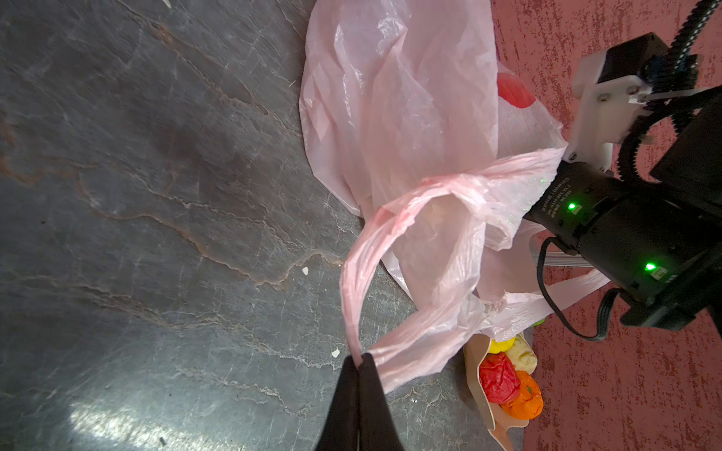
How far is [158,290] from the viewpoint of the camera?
0.146m

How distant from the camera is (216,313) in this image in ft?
0.546

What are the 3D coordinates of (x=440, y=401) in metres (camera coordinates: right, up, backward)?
(0.117, -0.236, -0.362)

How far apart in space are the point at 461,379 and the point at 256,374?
1.165ft

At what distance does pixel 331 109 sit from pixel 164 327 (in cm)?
18.4

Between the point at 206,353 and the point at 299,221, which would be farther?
the point at 299,221

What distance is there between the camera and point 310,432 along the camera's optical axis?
0.694 feet

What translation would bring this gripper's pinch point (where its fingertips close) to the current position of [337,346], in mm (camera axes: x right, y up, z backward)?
(-18, -55, -142)

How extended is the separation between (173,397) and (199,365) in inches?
0.72

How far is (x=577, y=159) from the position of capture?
0.697 ft

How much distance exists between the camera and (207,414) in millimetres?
160

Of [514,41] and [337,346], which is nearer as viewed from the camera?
[337,346]

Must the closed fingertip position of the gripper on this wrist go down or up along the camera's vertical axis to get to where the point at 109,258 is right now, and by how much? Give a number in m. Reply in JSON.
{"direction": "up", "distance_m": 0.034}

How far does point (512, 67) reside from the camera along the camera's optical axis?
21.29 inches

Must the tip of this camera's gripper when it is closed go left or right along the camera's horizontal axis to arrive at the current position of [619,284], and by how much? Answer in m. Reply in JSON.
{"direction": "right", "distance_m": 0.174}

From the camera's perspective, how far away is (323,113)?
215mm

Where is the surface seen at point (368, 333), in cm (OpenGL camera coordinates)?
(1.1, -10.6, -26.4)

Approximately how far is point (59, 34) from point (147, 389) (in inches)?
6.93

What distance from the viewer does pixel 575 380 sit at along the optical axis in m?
0.695

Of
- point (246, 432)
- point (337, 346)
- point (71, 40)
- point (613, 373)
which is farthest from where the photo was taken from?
point (613, 373)

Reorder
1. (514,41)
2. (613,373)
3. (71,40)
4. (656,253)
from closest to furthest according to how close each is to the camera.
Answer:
(71,40) → (656,253) → (514,41) → (613,373)

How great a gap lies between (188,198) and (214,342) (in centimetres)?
8.8

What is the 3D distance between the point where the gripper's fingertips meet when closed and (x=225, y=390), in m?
0.126

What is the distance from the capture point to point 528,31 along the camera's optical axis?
0.488 m

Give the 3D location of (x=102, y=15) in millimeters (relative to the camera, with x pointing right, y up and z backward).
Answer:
(-137, 104, -135)

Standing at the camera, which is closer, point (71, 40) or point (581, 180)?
point (71, 40)

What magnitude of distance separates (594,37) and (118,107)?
685 millimetres
